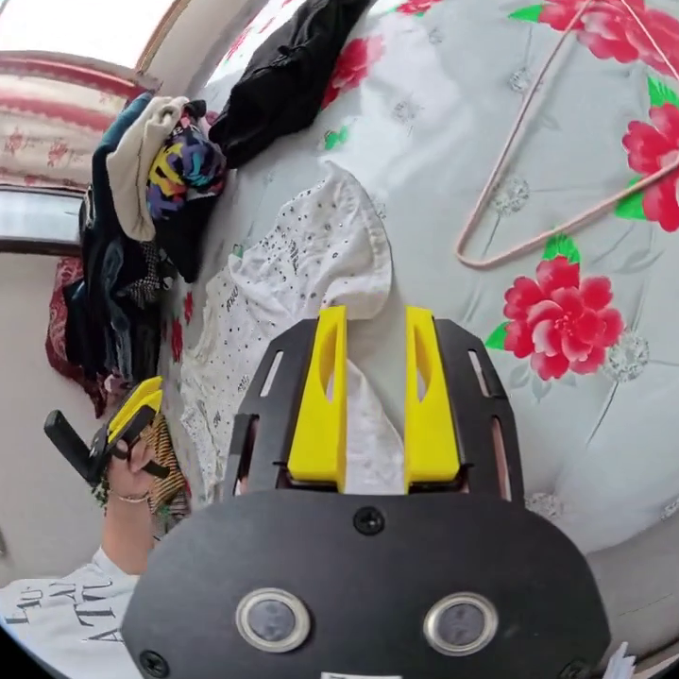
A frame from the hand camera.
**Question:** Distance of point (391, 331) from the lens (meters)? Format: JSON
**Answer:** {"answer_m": 0.230}

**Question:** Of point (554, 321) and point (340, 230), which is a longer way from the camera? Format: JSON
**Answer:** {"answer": "point (340, 230)"}

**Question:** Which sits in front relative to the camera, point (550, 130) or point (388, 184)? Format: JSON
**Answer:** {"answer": "point (550, 130)"}

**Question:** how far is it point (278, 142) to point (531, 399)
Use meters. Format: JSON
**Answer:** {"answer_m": 0.476}

